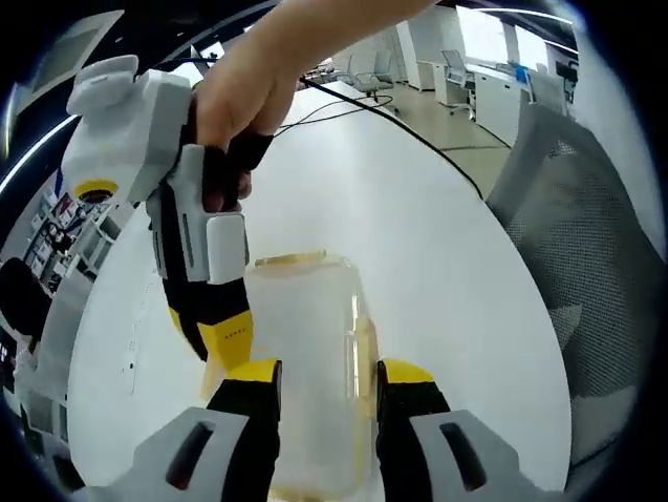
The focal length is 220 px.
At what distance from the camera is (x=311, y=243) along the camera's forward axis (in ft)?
0.93

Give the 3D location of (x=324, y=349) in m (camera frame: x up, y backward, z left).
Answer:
(-0.091, -0.191, 0.009)

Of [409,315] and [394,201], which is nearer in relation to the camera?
[409,315]

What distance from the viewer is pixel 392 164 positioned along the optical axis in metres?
0.36

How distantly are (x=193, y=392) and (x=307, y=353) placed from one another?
0.15 metres

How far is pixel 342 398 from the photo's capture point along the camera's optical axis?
0.518 ft

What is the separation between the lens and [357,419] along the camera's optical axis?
143 mm

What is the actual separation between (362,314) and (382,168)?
0.26m

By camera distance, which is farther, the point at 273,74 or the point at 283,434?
the point at 283,434

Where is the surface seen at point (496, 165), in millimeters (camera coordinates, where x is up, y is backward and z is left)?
(847, -1610, -1580)

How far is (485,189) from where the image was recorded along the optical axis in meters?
1.44

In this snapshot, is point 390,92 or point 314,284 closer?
point 314,284

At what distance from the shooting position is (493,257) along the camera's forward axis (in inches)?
7.99

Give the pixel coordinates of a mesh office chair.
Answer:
[585,262]

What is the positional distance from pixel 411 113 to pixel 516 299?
348.4 cm

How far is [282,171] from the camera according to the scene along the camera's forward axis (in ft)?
1.44

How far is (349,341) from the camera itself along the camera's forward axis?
0.626 ft

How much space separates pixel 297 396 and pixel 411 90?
5275 millimetres
